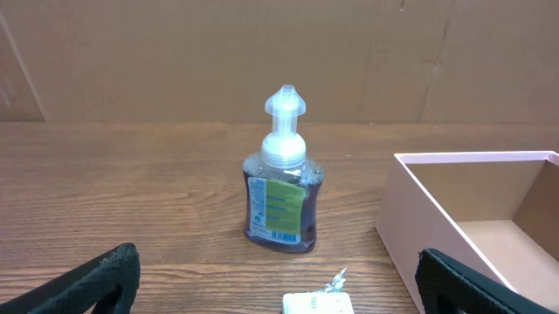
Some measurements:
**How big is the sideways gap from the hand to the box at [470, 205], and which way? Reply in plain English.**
From here, 0.232 meters to the right.

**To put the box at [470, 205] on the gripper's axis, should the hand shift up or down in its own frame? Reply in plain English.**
Move down.

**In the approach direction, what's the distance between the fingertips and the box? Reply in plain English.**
0.213 meters ahead.

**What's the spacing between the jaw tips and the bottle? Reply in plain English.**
approx 0.167 meters

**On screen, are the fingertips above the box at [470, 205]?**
No.

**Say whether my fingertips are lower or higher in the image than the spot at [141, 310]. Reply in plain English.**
In the image, the fingertips appear higher than the spot at [141, 310].

